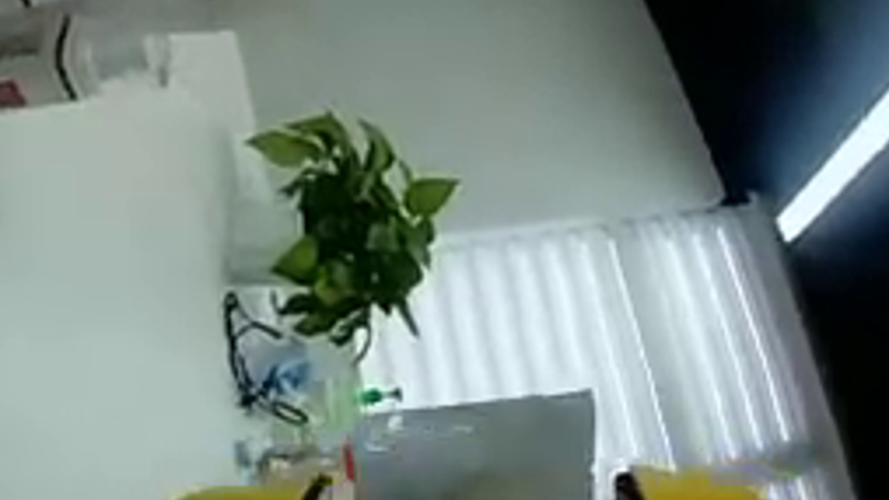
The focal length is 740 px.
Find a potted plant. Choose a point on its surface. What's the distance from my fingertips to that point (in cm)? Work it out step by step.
Where the fingertips would meet: pixel (451, 427), depth: about 12.4 cm
Potted plant: pixel (355, 260), depth: about 109.2 cm
Ahead = object depth - fingertip depth = 109.2 - 12.4 = 96.8 cm
Right of the fingertips: about -16.2 cm
Down from the fingertips: about 12.7 cm
Distance = sqrt(ahead^2 + right^2 + down^2) = sqrt(96.8^2 + (-16.2)^2 + 12.7^2) = 99.0 cm
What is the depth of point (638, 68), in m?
3.365
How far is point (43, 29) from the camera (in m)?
0.261
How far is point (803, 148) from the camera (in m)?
2.879
